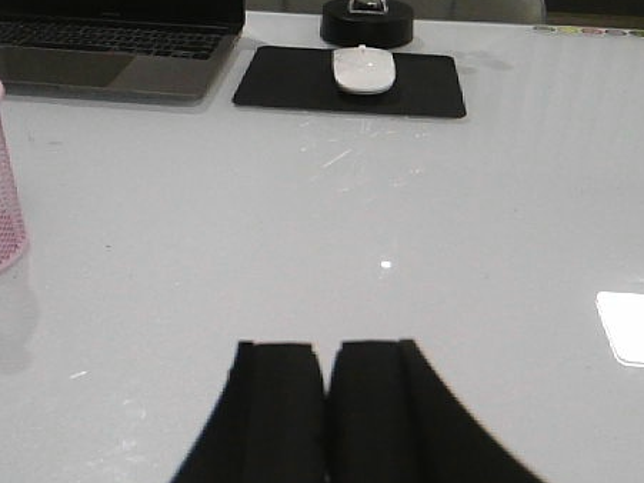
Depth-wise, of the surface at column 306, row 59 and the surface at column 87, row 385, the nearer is the surface at column 87, row 385.
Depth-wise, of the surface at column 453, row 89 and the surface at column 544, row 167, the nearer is the surface at column 544, row 167.
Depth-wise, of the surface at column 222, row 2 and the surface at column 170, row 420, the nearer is the surface at column 170, row 420.
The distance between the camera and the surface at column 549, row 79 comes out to 697 mm.
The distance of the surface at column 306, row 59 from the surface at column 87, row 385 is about 471 mm.
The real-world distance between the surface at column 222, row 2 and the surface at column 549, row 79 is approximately 361 mm.
